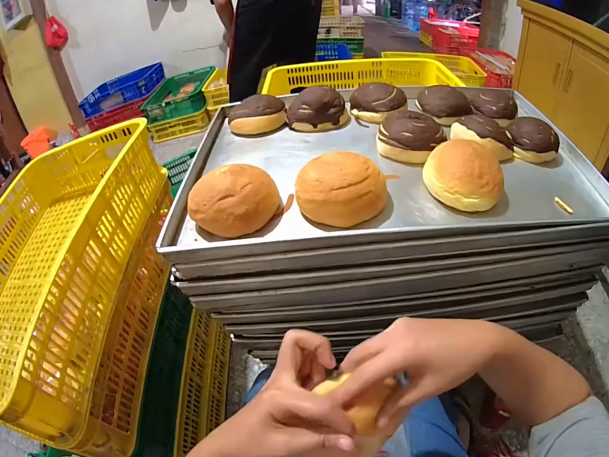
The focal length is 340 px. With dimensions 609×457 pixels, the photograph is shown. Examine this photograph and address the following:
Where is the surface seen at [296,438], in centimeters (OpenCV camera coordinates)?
(-0.8, 14.7, 20.3)

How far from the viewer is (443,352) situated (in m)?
0.21

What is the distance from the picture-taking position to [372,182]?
387 millimetres

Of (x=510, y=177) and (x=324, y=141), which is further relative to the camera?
(x=324, y=141)

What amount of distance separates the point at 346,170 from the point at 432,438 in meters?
0.39

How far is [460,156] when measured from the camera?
15.32 inches

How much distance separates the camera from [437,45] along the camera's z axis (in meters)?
2.58

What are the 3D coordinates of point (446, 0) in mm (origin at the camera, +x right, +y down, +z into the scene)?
(1931, -3349, 3665)

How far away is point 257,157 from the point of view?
21.45 inches

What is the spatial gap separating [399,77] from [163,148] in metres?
1.65

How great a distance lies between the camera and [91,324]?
15.99 inches

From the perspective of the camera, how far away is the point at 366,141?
0.55m

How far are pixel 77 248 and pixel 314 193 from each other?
33.4 cm

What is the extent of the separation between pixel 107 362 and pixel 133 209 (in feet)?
0.90

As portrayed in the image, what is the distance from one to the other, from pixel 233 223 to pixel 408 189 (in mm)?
240

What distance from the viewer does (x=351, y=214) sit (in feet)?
1.25

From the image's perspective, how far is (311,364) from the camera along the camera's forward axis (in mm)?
249

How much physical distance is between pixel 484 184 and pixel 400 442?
36.8cm

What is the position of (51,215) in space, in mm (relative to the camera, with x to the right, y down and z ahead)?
(-649, -46, 674)
